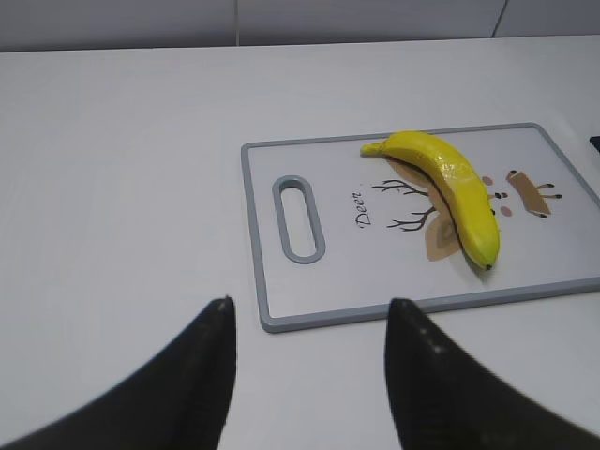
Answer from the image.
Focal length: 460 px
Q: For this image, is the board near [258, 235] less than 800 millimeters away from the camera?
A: Yes.
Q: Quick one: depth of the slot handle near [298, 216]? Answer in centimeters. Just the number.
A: 45.0
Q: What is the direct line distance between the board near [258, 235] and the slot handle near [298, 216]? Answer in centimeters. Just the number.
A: 4.7
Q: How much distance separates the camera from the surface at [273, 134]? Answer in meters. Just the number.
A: 0.531
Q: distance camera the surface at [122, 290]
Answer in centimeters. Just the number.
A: 39.1
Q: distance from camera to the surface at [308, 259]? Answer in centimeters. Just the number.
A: 41.2
